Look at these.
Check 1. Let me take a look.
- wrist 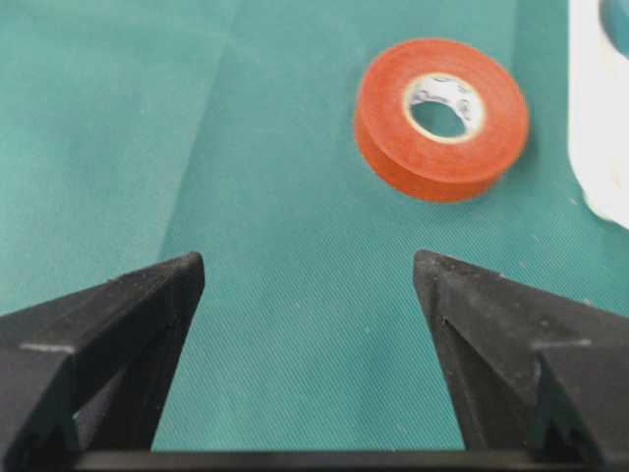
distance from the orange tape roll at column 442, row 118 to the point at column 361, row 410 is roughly 0.14 meters
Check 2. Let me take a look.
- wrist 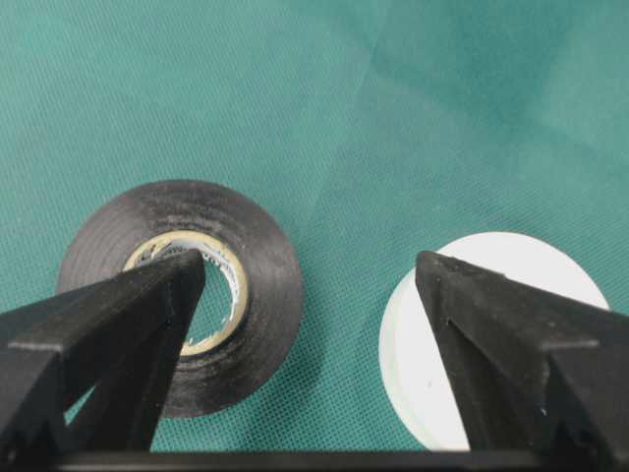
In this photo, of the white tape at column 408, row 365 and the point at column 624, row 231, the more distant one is the point at column 624, row 231.
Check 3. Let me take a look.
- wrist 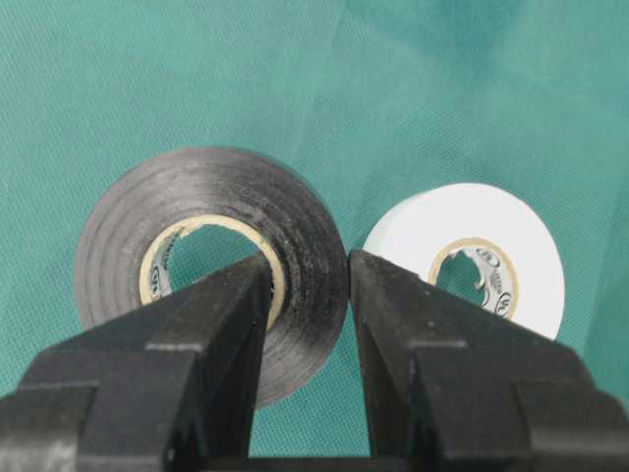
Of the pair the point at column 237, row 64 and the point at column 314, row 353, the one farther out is the point at column 237, row 64.
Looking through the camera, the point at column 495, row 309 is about 0.24 meters away.
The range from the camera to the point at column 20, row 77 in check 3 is 0.20 meters.
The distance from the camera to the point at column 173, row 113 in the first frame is 0.29 meters.
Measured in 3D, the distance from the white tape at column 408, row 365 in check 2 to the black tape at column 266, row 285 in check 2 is 0.05 meters.
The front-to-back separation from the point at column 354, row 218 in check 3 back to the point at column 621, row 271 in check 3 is 0.04 meters.
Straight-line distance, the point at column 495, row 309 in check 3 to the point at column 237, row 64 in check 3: 0.13 meters.
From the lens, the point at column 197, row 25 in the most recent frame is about 0.22 meters away.
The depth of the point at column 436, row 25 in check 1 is 0.32 meters.
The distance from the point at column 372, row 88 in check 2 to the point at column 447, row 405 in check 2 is 0.12 meters.
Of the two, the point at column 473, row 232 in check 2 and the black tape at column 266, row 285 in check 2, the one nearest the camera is the black tape at column 266, row 285 in check 2.
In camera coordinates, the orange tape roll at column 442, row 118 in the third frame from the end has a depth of 0.30 meters.
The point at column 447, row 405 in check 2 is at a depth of 0.19 meters.
